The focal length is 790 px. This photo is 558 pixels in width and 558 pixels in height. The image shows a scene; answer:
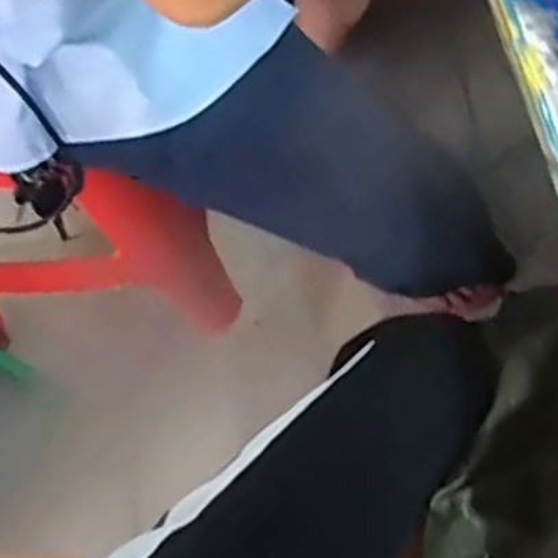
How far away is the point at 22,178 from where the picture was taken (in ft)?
2.417

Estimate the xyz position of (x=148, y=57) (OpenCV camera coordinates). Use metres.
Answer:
(-0.108, -0.187, 0.671)

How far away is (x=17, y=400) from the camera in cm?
122.1

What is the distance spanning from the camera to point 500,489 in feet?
2.096

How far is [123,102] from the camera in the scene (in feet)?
2.235

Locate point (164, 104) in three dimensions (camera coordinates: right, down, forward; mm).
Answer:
(-95, -149, 679)

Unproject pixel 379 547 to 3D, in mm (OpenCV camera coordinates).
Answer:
(86, 218, 681)

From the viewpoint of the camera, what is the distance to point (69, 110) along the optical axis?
689 millimetres

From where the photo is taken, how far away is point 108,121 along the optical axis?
68.9 centimetres

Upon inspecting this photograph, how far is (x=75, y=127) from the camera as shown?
2.285 ft

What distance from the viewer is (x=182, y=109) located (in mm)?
683

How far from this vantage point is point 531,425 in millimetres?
650
